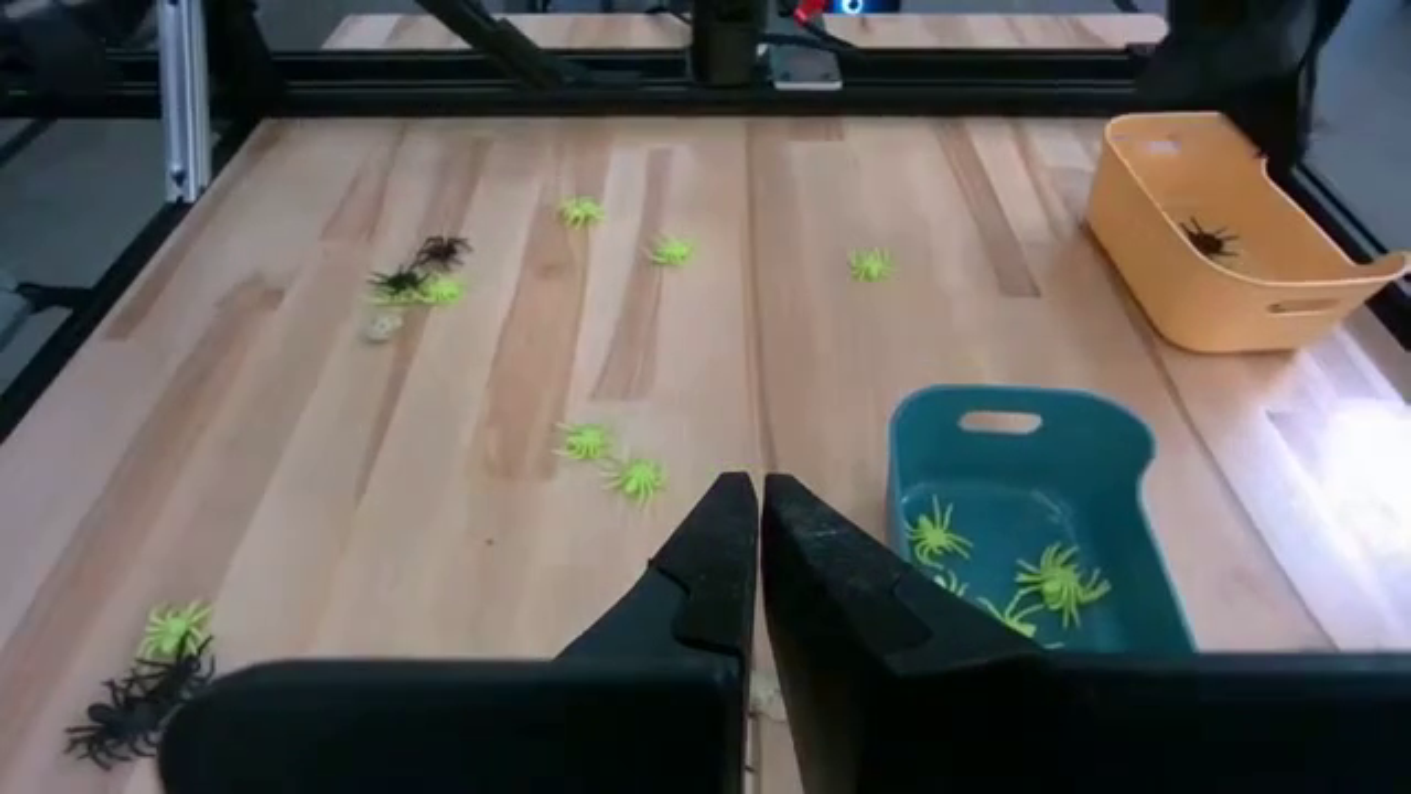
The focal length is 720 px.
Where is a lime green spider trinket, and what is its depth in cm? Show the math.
Pixel: (173, 620)
Edge pixels: (144, 635), (205, 627)
Apparent span = √((205 − 144)² + (635 − 627)²) = 62 px
Real span ≈ 2.4 cm
Distance = focal length × real span / apparent span = 720 × 2.4 / 62 = 27.9 cm
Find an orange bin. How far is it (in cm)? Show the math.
Pixel: (1262, 298)
Edge pixels: (1101, 156), (1328, 328)
Apparent span = √((1328 − 1101)² + (328 − 156)²) = 285 px
Real span ≈ 14.4 cm
Distance = focal length × real span / apparent span = 720 × 14.4 / 285 = 36.4 cm
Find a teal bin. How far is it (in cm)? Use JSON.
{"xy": [1017, 459], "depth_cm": 30.9}
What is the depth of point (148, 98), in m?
0.558
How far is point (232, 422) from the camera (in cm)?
35.5
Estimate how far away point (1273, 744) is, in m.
0.037
